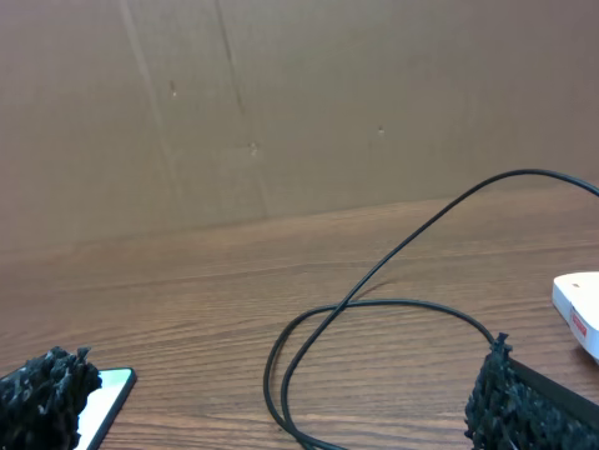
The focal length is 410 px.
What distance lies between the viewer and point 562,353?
319 millimetres

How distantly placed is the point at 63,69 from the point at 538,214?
71.0cm

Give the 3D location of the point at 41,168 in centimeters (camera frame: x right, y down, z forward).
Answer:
(-45.4, -10.0, 68.9)

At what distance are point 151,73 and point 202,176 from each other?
172mm

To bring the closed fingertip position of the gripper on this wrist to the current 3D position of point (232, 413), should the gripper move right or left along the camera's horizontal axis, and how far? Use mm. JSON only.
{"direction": "left", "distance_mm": 50}

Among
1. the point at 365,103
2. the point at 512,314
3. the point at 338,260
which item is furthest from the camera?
the point at 365,103

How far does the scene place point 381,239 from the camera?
1.749 ft

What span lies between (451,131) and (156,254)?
473mm

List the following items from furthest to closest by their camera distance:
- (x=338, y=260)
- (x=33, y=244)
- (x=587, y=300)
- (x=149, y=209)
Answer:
(x=33, y=244) > (x=149, y=209) > (x=338, y=260) > (x=587, y=300)

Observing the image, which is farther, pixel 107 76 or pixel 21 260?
pixel 21 260

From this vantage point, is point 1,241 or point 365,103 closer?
point 365,103

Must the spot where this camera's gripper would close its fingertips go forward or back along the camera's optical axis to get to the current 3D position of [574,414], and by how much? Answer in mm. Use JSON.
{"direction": "back", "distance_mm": 28}

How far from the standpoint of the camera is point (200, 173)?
2.139 feet

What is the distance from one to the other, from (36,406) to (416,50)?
0.56 meters

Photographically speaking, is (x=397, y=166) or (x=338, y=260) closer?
(x=338, y=260)

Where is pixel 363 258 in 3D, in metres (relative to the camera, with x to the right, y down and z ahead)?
(0.078, 0.040, 0.499)

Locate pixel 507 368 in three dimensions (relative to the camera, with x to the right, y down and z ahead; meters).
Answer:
(0.043, 0.030, 0.086)

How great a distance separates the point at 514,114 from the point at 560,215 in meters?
0.15

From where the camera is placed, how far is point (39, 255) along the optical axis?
720mm

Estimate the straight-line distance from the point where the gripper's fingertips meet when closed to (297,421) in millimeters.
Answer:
239

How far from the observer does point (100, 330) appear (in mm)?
465

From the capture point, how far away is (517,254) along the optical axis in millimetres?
447

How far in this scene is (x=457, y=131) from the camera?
1.868ft

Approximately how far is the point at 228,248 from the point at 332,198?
0.18 m

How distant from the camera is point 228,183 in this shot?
2.140 feet

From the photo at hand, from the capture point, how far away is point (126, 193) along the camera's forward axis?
0.69m

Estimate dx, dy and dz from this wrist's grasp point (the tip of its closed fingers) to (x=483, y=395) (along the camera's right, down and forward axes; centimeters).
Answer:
(4.6, 0.5, 0.0)
